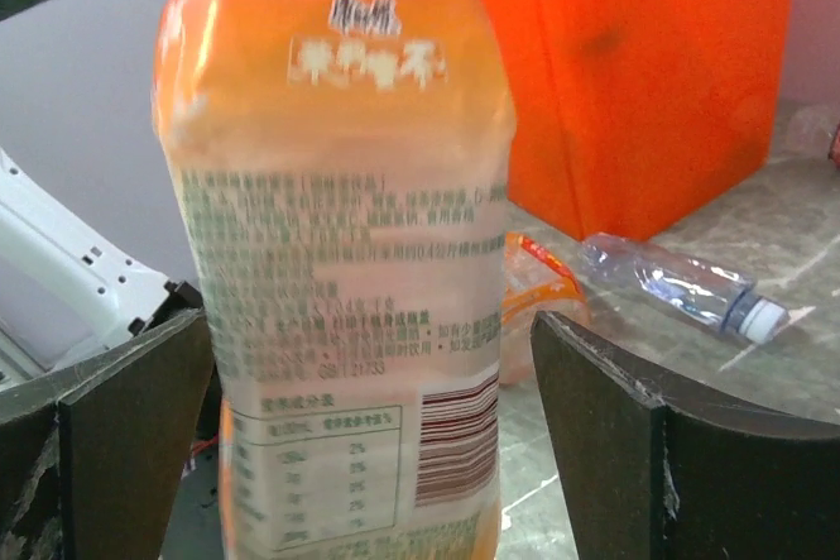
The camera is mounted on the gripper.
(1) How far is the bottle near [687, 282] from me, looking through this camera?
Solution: Roughly 437 mm
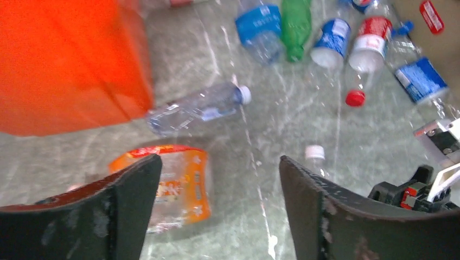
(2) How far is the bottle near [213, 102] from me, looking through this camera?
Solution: Roughly 382 mm
